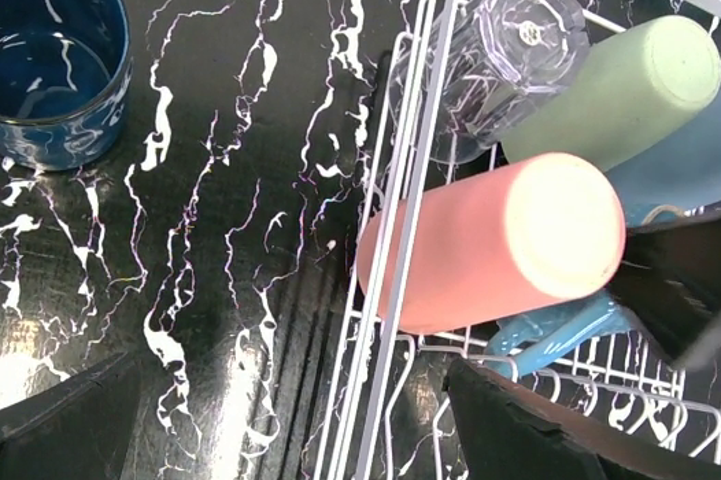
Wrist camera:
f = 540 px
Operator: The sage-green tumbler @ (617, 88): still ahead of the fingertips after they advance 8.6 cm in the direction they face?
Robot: yes
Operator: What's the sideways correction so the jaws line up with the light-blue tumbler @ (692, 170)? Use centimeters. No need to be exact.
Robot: right: 24 cm
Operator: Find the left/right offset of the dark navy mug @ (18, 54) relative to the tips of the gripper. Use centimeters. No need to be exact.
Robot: left: 15 cm
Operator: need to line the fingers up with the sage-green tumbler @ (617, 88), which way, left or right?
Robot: right
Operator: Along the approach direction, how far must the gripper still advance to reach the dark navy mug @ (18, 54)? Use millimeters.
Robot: about 204 mm
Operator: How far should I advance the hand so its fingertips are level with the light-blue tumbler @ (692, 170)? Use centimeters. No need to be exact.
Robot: about 20 cm
